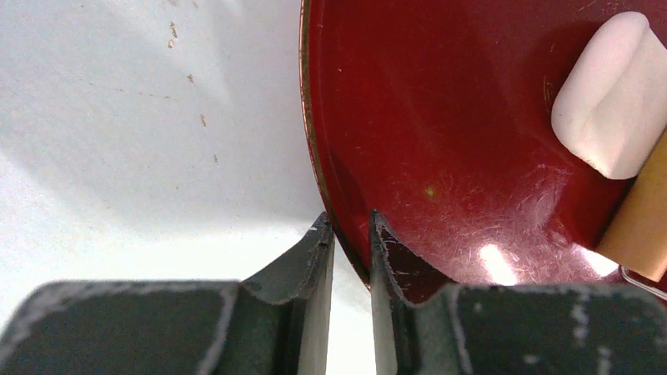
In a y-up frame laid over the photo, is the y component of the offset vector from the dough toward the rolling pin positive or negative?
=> negative
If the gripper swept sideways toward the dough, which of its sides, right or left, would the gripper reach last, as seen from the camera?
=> right
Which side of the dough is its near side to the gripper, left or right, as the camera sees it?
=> left
